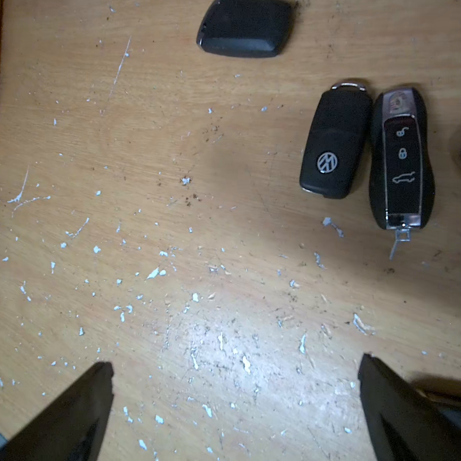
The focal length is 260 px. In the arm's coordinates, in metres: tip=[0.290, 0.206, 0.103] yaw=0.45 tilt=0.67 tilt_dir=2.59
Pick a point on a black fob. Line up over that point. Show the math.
Black fob: at (246, 25)
Where the gripper would land: (285, 314)
Offset right in the picture ≈ -0.022 m
Offset up in the picture ≈ 0.193 m
Picture right, in the arm's axes = (cos(yaw), sin(yaw)) = (cos(0.45), sin(0.45)) = (0.900, 0.435)
Picture up, in the arm's axes = (-sin(yaw), cos(yaw)) = (-0.435, 0.900)
Move = offset right × picture right + offset up × picture up = -0.022 × (0.900, 0.435) + 0.193 × (-0.435, 0.900) = (-0.104, 0.164) m
Goal = tip + move = (0.290, 0.206) + (-0.104, 0.164) = (0.186, 0.370) m
Distance to move = √((-0.104)² + 0.164²) = 0.194 m
Lined up to begin with (within 0.02 m)? 0.194 ≥ 0.02, so no
